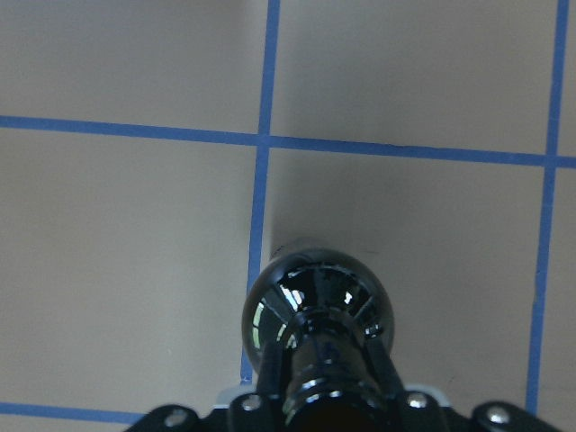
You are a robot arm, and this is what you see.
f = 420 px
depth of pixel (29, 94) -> Looks like 13.5 in.
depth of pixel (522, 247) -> Looks like 13.7 in.
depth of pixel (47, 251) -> Looks like 13.6 in.
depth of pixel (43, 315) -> Looks like 13.6 in.
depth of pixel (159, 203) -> Looks like 13.6 in.
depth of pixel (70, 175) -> Looks like 13.5 in.
